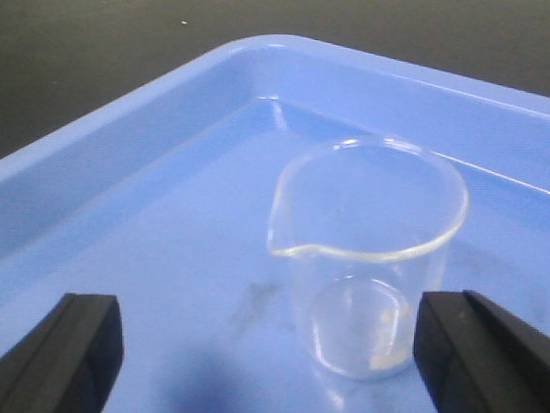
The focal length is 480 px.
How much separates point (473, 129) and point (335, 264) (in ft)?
0.35

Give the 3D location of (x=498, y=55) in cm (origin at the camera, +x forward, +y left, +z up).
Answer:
(32.5, -14.9, 10.1)

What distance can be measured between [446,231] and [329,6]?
12.80 inches

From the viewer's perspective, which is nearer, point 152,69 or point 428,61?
point 428,61

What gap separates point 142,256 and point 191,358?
5.7 centimetres

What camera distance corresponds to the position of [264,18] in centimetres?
41.1

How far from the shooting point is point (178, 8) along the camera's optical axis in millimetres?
451

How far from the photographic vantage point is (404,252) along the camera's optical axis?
14.7 cm

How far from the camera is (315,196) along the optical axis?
18.2 centimetres

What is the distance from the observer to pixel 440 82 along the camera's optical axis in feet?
0.72

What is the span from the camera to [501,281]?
7.21 inches

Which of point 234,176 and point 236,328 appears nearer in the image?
point 236,328

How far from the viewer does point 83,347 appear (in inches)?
3.57

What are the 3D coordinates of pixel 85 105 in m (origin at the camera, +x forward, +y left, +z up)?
(0.322, 0.126, 0.068)

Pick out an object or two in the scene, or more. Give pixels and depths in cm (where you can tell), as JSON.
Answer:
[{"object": "small clear glass beaker", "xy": [369, 262]}, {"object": "bright blue tray", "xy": [105, 137], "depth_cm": 22.3}]

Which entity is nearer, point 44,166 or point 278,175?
point 44,166

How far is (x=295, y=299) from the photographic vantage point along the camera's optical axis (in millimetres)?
185

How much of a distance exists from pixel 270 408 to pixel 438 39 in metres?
0.29
